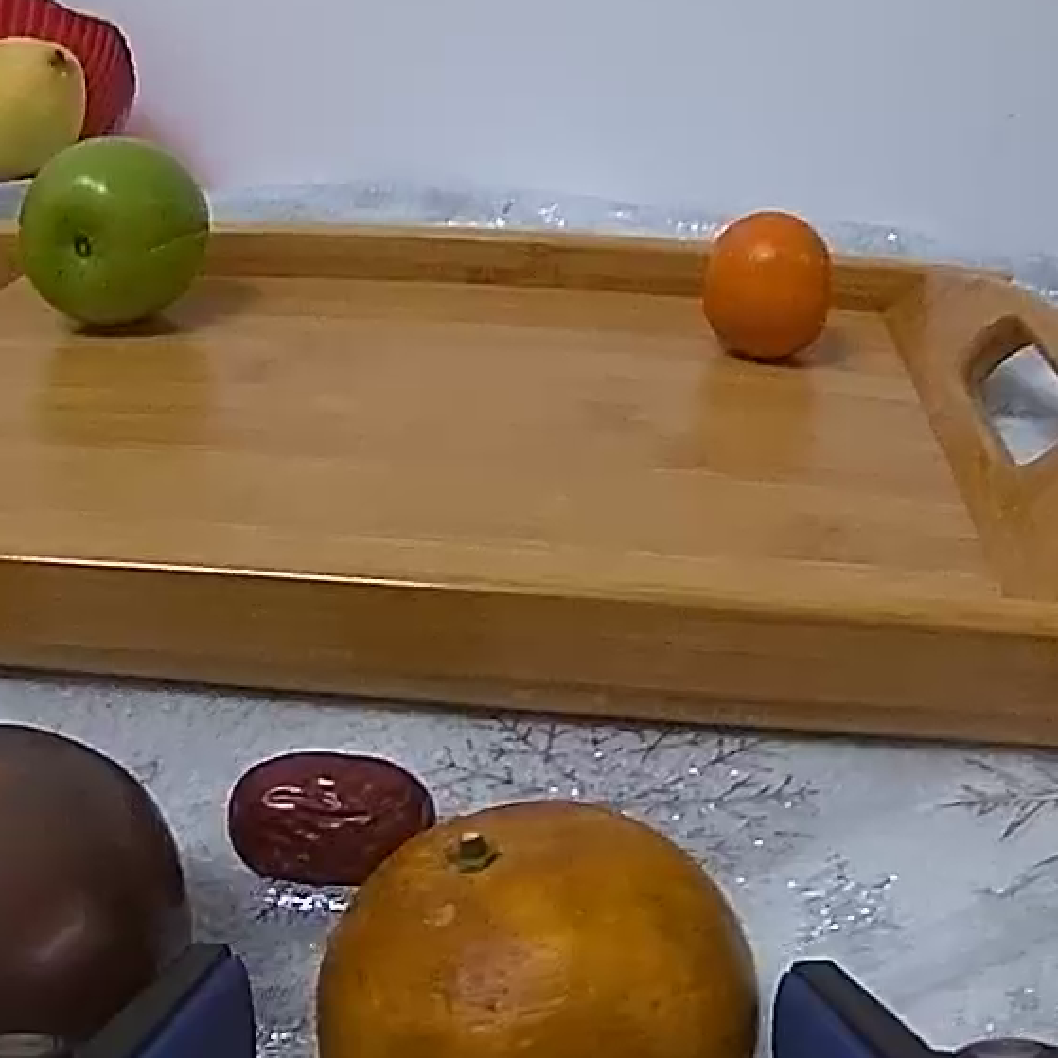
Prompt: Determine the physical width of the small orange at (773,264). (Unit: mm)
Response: ~35 millimeters.

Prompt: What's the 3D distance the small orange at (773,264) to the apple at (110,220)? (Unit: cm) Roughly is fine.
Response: ~19 centimeters.

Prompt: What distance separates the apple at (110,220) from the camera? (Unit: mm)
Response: ~382 millimeters.

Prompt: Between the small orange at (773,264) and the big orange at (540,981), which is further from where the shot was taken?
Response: The small orange.

